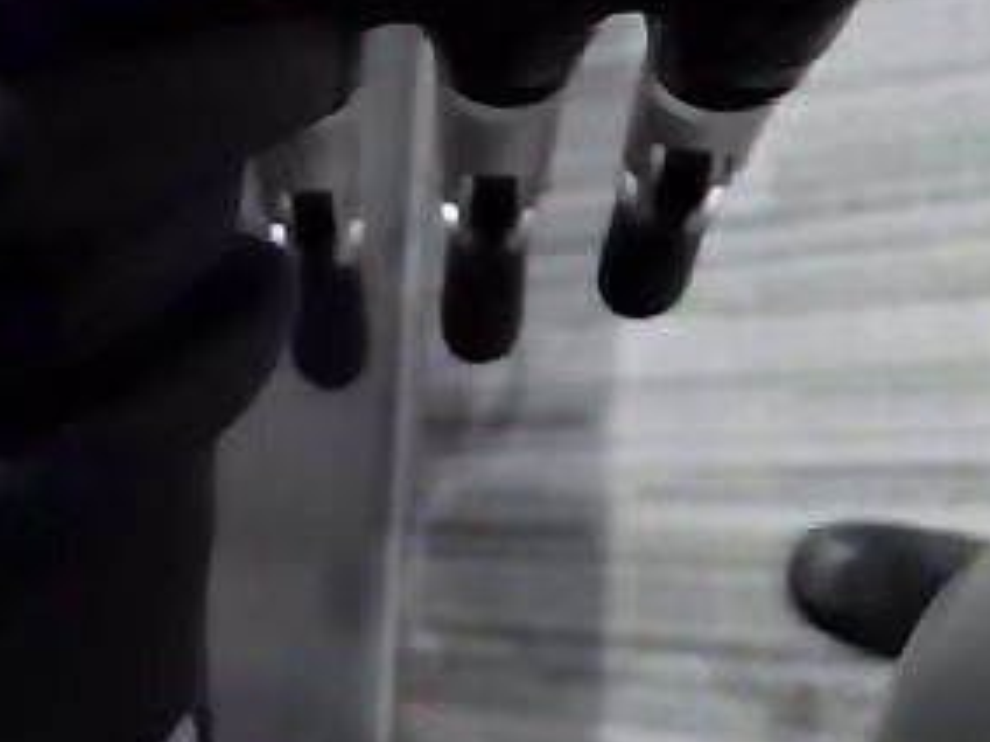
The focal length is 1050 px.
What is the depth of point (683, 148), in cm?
14.5
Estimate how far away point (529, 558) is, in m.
0.649
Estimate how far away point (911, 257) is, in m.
0.557
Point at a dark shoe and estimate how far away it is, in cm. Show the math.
Position in the image: (865, 579)
Endpoints: (869, 651), (892, 527)
Size in the image = √((892 − 869)² + (651 − 527)²) = 126 px
Physical size ≈ 6.6 cm
Depth = focal length × physical size / size in the image = 1050 × 6.6 / 126 = 55.0 cm
